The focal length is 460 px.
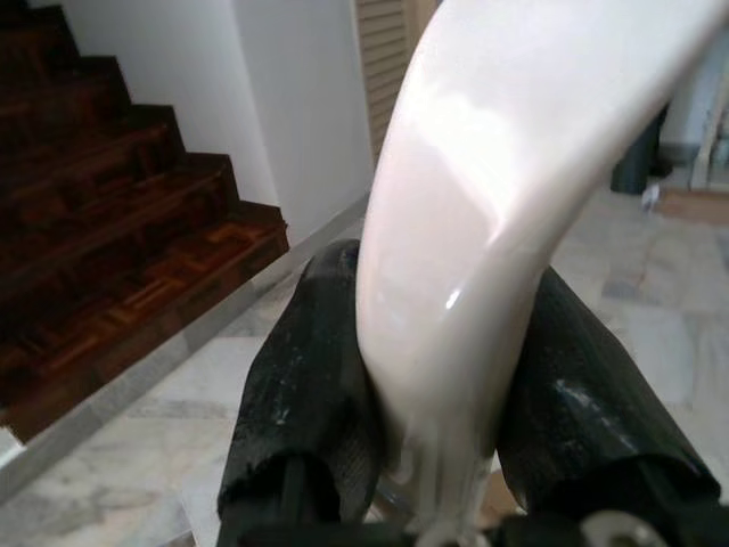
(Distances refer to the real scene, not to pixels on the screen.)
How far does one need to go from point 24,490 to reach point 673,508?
1267 millimetres

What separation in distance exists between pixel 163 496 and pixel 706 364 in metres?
1.189

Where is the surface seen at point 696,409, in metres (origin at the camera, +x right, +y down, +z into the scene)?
(0.666, 0.287, 0.930)

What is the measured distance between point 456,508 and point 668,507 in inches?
1.36

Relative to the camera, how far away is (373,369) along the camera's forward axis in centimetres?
6.4

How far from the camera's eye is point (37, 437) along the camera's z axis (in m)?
0.985

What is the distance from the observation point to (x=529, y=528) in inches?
2.81

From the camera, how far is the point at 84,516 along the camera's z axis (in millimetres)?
917

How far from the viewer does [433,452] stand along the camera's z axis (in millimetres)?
67

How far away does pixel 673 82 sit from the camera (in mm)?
71

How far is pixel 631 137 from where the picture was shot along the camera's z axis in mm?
76

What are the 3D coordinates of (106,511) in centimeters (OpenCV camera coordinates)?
(-51.7, 48.8, 92.1)

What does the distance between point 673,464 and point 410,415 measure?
0.052 m

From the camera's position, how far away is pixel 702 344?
106.4 centimetres

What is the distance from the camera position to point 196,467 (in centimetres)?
97.2

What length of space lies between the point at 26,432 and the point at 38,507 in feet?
0.499

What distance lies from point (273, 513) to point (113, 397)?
1216 millimetres

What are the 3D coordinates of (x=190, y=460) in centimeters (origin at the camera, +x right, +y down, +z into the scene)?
(-37.5, 41.6, 98.8)
